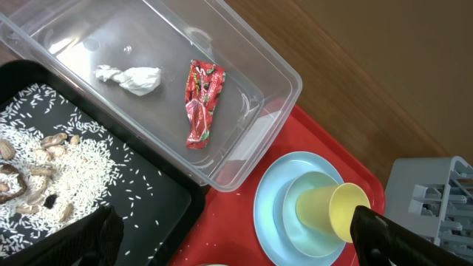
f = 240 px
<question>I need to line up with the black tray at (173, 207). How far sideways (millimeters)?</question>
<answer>Left by 85mm</answer>
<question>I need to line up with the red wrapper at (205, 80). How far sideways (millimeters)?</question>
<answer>Left by 47mm</answer>
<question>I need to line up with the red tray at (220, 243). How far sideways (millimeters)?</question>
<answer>Left by 23mm</answer>
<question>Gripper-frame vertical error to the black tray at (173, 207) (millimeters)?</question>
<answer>Down by 156mm</answer>
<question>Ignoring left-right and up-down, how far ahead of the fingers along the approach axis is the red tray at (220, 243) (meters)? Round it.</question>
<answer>~0.16m</answer>
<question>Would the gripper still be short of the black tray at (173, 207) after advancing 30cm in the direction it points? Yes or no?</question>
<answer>No</answer>
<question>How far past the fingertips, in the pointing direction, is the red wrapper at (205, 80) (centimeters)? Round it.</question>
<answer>~29cm</answer>
